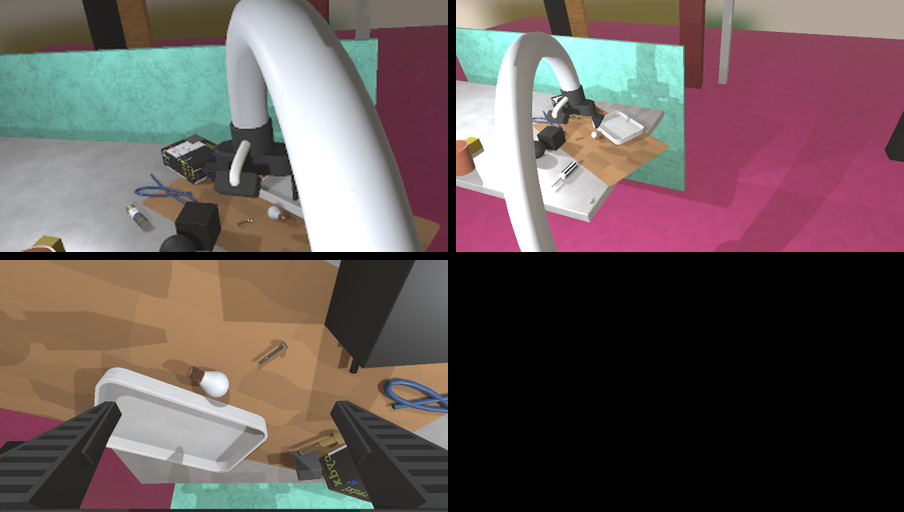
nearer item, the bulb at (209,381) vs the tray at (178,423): the bulb
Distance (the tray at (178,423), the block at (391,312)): 0.201 meters
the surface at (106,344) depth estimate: 0.157 meters
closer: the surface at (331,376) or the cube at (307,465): the surface at (331,376)
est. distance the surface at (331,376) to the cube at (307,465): 0.130 meters
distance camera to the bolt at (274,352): 0.155 meters
